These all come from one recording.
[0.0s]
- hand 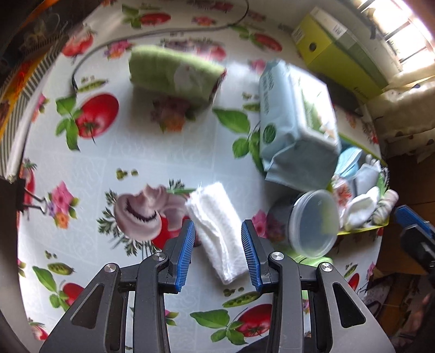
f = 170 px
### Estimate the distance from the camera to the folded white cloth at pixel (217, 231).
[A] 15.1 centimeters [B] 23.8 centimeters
A

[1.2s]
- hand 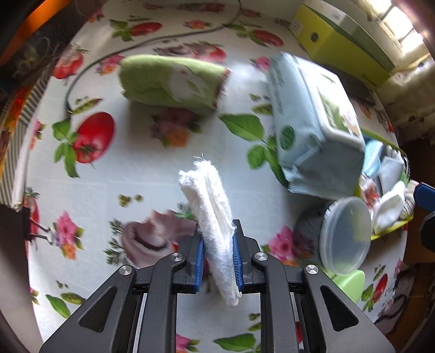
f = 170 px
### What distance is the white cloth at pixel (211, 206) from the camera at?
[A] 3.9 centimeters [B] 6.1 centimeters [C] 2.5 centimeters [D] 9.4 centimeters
D

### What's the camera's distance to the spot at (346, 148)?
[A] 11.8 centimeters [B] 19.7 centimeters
A

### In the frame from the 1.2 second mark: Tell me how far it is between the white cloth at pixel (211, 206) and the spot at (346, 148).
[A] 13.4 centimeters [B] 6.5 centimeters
A

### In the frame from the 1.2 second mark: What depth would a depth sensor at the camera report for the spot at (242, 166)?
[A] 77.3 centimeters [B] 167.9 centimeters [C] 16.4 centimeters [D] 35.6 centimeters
C

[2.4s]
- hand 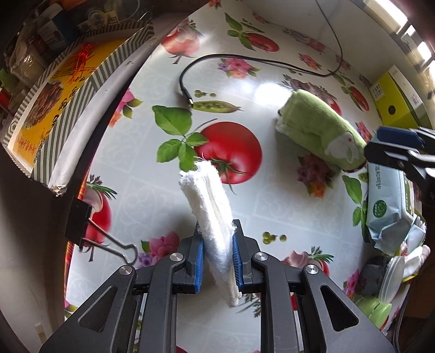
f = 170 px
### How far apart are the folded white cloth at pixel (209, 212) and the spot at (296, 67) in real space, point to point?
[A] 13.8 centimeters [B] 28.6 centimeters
B

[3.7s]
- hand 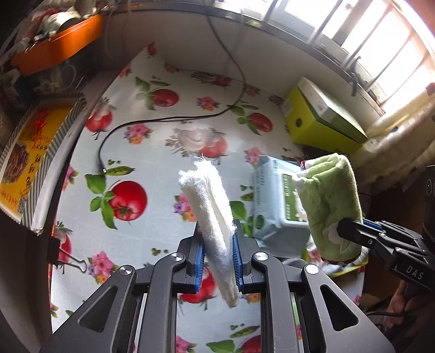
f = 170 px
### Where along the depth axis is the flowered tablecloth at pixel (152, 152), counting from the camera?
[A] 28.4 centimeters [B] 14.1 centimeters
A

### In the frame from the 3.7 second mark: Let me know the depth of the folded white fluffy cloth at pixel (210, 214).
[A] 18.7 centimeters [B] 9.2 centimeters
B

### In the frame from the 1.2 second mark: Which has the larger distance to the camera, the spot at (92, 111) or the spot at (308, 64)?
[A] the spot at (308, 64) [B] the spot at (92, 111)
B

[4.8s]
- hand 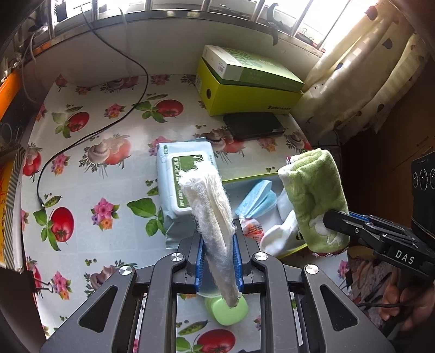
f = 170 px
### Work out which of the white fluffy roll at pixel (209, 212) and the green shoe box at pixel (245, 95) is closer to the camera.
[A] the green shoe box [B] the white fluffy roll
B

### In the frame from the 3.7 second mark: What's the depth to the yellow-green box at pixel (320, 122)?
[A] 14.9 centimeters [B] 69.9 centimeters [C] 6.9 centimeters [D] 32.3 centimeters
D

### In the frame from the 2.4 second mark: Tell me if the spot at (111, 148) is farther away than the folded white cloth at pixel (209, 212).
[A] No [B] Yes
B

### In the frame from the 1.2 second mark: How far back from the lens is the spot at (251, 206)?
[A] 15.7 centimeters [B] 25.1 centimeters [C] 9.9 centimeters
A

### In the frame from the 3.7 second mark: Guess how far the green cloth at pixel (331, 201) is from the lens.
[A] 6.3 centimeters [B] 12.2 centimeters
B

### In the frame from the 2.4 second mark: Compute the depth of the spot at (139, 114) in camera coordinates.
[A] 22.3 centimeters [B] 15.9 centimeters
B

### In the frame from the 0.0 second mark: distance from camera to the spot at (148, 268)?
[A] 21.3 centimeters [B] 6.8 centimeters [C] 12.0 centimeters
B

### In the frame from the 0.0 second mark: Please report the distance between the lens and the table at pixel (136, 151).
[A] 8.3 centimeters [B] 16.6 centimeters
B

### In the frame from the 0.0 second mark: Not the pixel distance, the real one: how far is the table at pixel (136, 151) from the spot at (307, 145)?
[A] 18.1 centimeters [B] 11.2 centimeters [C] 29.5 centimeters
A

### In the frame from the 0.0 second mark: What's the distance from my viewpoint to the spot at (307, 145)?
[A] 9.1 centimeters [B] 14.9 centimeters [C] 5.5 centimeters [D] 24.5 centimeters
B

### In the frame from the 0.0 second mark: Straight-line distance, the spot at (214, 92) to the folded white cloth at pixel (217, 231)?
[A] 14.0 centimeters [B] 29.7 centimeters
A

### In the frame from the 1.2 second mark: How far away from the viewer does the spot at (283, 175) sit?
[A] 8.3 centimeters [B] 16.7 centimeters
B

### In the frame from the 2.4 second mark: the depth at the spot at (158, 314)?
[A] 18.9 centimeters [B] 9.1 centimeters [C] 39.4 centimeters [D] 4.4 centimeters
D

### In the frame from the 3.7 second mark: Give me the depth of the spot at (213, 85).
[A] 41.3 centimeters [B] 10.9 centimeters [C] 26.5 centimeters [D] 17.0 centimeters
A

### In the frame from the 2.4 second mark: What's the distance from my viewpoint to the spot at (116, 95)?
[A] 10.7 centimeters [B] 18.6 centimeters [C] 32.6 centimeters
B

